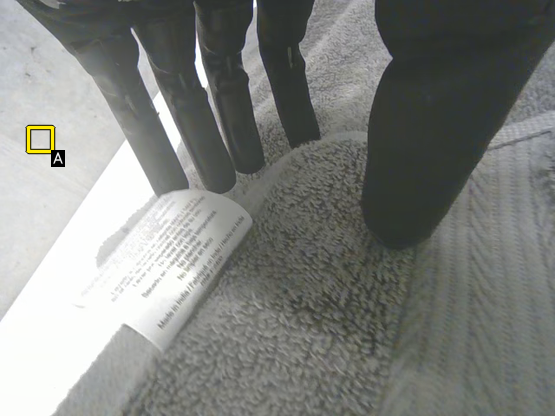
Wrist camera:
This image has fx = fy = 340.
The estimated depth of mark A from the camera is 49 centimetres.
